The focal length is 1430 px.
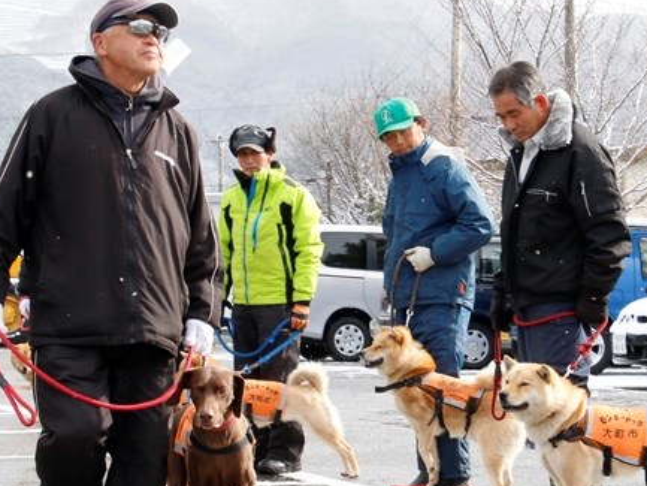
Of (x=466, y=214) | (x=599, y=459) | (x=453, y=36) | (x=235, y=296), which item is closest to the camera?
(x=599, y=459)

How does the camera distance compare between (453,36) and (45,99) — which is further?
(453,36)

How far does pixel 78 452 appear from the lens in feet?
17.0

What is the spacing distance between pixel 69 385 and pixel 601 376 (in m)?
14.1

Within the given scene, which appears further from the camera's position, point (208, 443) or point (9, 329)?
point (9, 329)

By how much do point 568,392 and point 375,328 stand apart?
2.77 meters

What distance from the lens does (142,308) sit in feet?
17.2

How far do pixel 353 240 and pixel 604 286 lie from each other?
44.1 ft

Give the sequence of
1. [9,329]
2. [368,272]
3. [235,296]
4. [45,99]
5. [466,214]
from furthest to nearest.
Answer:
[9,329] → [368,272] → [235,296] → [466,214] → [45,99]

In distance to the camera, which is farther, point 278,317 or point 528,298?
point 278,317

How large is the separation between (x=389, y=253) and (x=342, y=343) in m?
11.7

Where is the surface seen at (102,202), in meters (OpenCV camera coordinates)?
(-0.82, -0.15, 5.26)

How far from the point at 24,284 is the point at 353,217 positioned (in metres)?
37.8

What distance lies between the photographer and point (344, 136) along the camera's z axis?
172ft

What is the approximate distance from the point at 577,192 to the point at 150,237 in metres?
2.24

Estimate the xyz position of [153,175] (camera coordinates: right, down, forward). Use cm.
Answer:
(-64, -25, 538)

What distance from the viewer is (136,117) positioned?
543 cm

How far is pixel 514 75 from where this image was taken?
672cm

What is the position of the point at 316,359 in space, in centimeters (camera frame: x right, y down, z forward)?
(-11, 170, 2078)

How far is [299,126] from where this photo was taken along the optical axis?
6214 cm

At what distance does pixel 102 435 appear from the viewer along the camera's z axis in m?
5.23

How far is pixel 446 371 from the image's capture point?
8208 mm

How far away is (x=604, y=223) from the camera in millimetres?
6563
